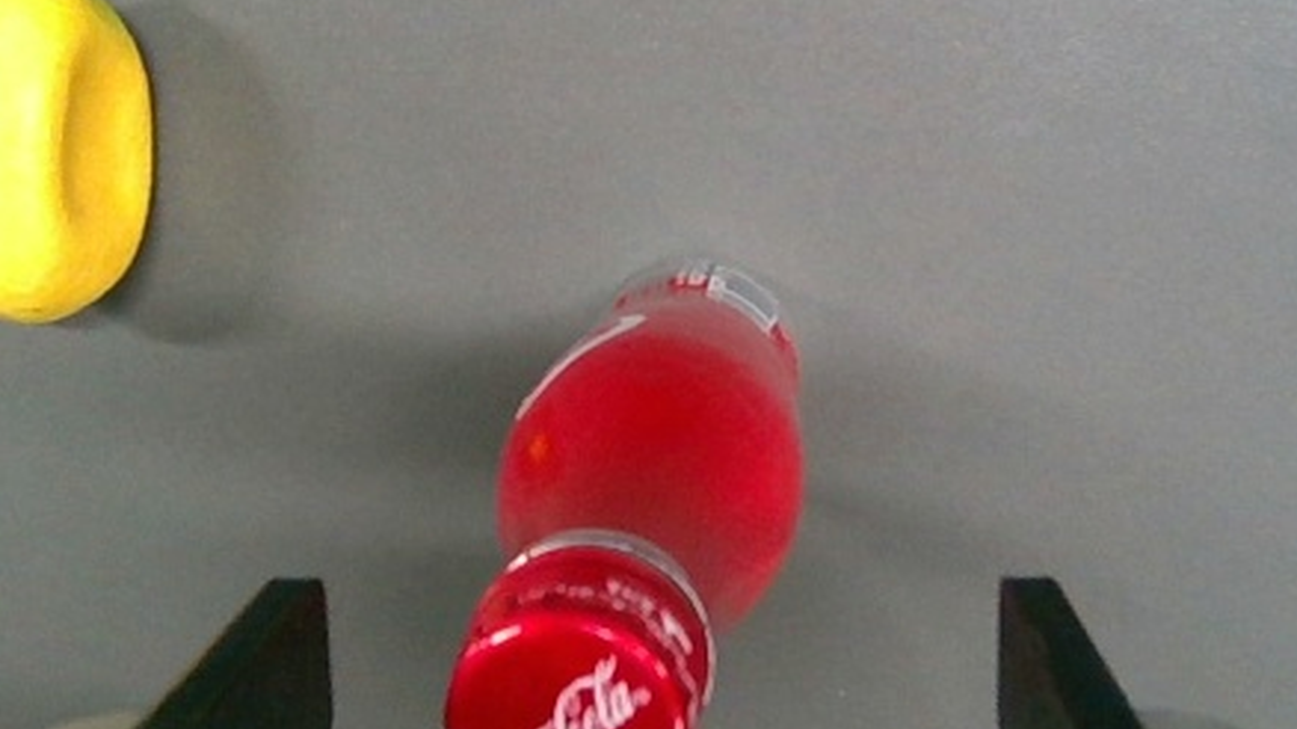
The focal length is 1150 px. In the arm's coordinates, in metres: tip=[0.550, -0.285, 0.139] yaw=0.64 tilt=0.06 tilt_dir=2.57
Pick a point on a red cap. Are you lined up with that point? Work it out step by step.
Red cap: at (584, 665)
Where the gripper would land: (649, 601)
Error right in the image ≈ -0.002 m
Error up in the image ≈ 0.012 m (as if seen from straight overhead; perspective puts the point's pixel below the landing spot)
Image right, in the arm's axes = (cos(yaw), sin(yaw)) = (cos(0.64), sin(0.64)) = (0.802, 0.597)
Image up, in the arm's axes = (-sin(yaw), cos(yaw)) = (-0.597, 0.802)
Move = error right * image right + error up * image up = -0.002 * (0.802, 0.597) + 0.012 * (-0.597, 0.802) = (-0.009, 0.008) m
Goal = tip + move = (0.550, -0.285) + (-0.009, 0.008) = (0.541, -0.277) m
Distance to move = sqrt((-0.009)^2 + 0.008^2) = 0.012 m
Lined up (within 0.02 m)? 0.012 < 0.02, so yes
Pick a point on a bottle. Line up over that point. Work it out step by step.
Bottle: at (652, 457)
Where the gripper would land: (649, 601)
Error right in the image ≈ 0.001 m
Error up in the image ≈ 0.019 m
Image right, in the arm's axes = (cos(yaw), sin(yaw)) = (cos(0.64), sin(0.64)) = (0.802, 0.597)
Image up, in the arm's axes = (-sin(yaw), cos(yaw)) = (-0.597, 0.802)
Move = error right * image right + error up * image up = 0.001 * (0.802, 0.597) + 0.019 * (-0.597, 0.802) = (-0.011, 0.016) m
Goal = tip + move = (0.550, -0.285) + (-0.011, 0.016) = (0.539, -0.269) m
Distance to move = sqrt((-0.011)^2 + 0.016^2) = 0.019 m
Lined up to begin with (within 0.02 m)? 0.019 < 0.02, so yes
